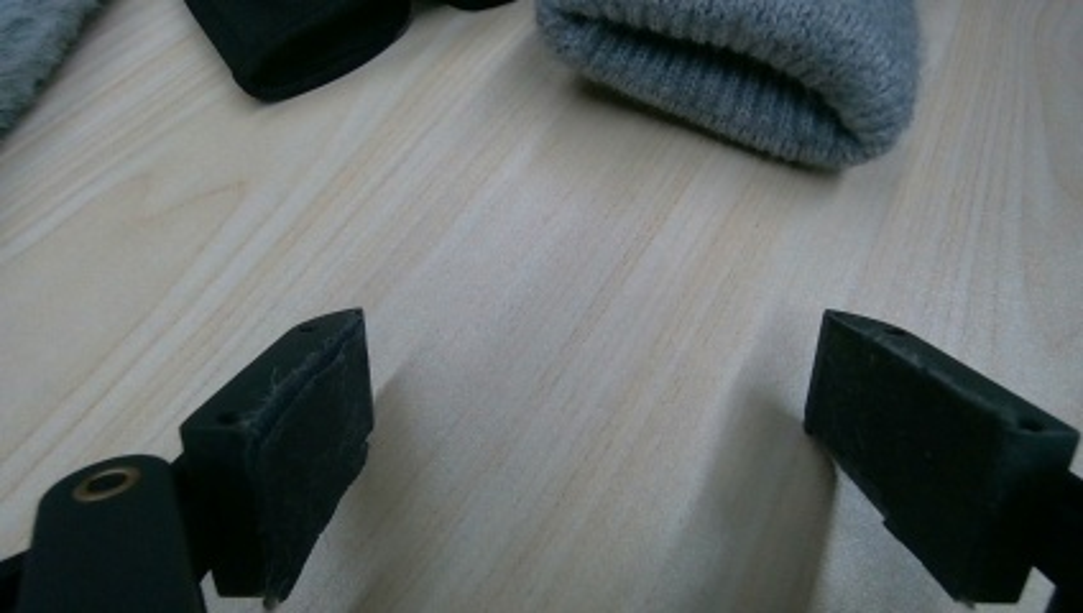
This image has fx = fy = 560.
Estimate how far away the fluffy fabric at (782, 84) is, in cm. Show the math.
True span ≈ 6.6 cm
Edge pixels: (601, 84), (915, 84)
Span in the image = 915 - 601 = 314 px
Depth = focal length · true span / span in the image = 560 · 6.6 / 314 = 11.8 cm
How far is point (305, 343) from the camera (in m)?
0.076
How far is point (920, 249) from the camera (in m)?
0.122
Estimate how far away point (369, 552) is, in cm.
9.4
